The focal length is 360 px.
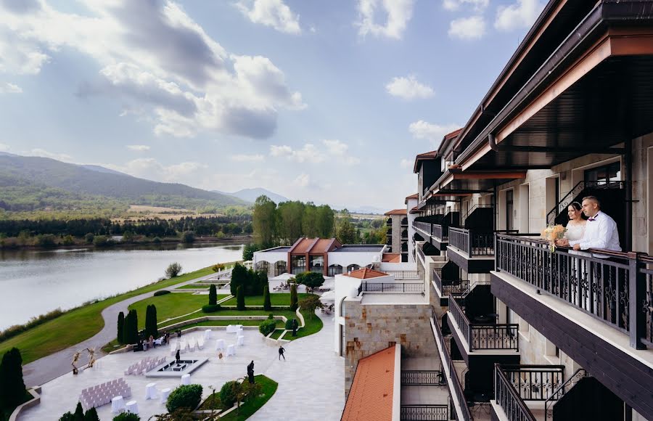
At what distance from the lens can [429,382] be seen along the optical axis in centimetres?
1309

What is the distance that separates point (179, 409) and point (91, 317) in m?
23.0

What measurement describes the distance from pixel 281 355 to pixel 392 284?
297 inches

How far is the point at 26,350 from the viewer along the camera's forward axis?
2292cm

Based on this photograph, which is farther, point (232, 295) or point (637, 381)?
point (232, 295)

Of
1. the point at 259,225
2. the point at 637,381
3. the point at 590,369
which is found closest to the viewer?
the point at 637,381

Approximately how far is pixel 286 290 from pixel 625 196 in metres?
36.2

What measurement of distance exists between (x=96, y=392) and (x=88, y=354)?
313 inches

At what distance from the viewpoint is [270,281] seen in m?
42.4

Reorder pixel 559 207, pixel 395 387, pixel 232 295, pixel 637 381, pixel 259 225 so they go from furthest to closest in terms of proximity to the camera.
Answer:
pixel 259 225 → pixel 232 295 → pixel 395 387 → pixel 559 207 → pixel 637 381

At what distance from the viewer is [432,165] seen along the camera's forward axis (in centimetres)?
2623

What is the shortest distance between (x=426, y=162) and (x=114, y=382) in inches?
905

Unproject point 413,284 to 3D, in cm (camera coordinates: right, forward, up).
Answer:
(480, 1984, -408)

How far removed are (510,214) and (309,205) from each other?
2532 inches

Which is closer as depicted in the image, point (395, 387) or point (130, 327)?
point (395, 387)

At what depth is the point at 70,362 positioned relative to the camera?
20906 mm

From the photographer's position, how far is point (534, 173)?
7992 mm

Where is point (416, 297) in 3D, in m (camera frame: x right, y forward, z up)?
(4.46, 17.69, -4.28)

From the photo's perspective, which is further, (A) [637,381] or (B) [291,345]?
(B) [291,345]

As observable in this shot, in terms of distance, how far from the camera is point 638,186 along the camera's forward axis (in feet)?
15.1

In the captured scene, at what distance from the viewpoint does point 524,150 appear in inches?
217

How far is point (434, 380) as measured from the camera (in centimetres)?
1318

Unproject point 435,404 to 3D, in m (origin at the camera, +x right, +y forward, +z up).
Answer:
(3.42, 11.23, -6.08)
